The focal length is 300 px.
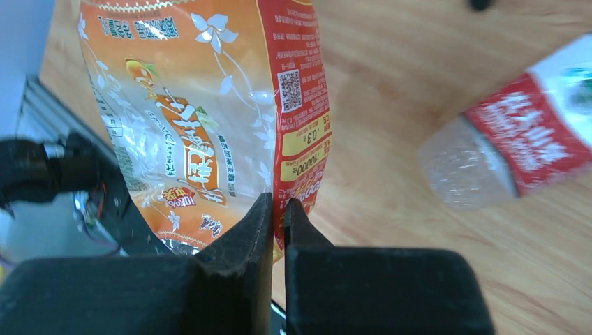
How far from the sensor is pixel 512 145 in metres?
0.193

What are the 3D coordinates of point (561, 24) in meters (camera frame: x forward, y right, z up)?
(0.218, 0.197, 0.104)

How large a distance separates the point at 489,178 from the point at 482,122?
0.038m

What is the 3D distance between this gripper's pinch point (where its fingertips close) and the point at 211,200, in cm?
4.2

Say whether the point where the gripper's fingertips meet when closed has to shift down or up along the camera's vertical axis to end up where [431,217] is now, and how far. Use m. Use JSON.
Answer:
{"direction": "down", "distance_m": 0.028}

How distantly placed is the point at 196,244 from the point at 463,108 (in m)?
0.233

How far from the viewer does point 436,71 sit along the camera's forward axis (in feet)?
0.845

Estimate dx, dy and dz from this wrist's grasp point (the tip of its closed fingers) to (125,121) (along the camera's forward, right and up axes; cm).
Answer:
(0.2, -7.9, 4.1)

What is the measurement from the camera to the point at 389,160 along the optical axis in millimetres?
279

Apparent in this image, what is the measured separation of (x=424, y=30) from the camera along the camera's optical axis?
261 mm

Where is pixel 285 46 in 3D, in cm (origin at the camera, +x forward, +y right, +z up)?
(10.6, -0.3, 4.2)

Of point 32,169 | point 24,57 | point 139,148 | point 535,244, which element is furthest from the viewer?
point 24,57

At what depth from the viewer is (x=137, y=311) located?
3.1cm

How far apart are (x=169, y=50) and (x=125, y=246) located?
0.459 metres

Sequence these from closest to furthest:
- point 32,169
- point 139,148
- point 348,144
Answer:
point 139,148 → point 348,144 → point 32,169

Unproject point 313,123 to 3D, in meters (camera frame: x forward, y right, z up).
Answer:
(0.128, 0.009, 0.018)

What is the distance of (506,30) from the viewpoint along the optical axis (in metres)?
0.233

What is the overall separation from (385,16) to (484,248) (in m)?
0.222

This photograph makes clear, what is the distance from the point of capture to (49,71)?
0.576 meters

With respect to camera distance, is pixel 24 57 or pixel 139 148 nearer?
pixel 139 148

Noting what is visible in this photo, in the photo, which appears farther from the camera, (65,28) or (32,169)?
(65,28)

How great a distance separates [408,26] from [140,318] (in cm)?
30.0

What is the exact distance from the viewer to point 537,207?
0.749 ft

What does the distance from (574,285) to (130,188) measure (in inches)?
12.51

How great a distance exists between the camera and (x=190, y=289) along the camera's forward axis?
0.037m

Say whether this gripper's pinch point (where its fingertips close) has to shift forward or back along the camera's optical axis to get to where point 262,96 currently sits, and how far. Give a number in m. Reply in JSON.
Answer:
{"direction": "back", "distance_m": 0.041}

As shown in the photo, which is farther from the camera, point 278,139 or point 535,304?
point 535,304
